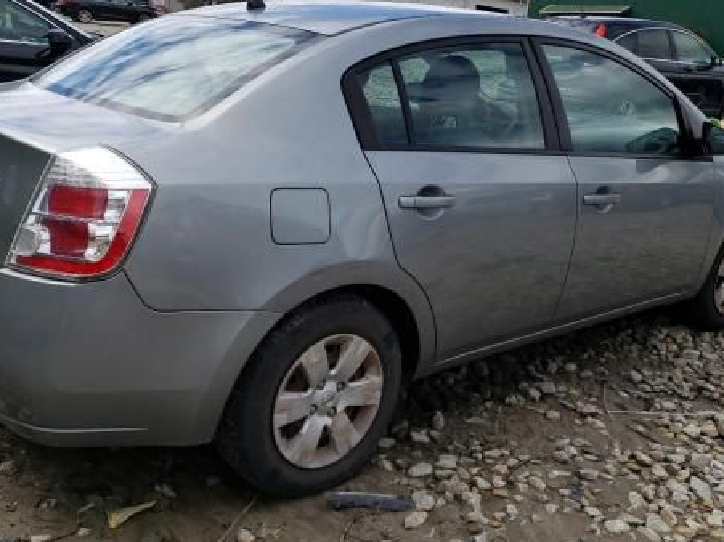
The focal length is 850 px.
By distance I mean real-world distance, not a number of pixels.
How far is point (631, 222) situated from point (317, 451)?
172 centimetres

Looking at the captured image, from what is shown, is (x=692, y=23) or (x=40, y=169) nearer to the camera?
(x=40, y=169)

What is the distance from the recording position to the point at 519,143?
3.20m

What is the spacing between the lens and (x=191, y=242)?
90.4 inches

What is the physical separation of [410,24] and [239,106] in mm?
820

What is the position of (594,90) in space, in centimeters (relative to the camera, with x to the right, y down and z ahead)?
(99, -77, 356)

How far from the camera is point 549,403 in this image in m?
3.67

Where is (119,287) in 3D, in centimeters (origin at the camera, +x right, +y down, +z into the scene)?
(-64, 4, 224)

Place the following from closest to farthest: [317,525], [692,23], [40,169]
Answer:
[40,169], [317,525], [692,23]

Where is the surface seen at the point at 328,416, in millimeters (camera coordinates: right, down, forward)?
(-108, 467, 2756)

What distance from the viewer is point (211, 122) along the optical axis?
96.9 inches

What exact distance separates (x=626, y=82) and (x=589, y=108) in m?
0.37

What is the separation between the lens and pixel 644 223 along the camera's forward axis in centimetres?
367

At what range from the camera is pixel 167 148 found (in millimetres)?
2351

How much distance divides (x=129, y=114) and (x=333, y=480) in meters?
1.35

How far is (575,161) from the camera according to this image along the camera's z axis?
3.35 metres

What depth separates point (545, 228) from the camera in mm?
3199

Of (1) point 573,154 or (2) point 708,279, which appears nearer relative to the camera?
(1) point 573,154

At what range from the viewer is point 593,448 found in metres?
3.35

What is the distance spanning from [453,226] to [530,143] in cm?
61

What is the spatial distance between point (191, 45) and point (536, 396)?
2.05 meters

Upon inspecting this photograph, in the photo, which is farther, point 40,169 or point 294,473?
point 294,473

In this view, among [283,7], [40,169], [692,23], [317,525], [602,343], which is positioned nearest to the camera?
[40,169]
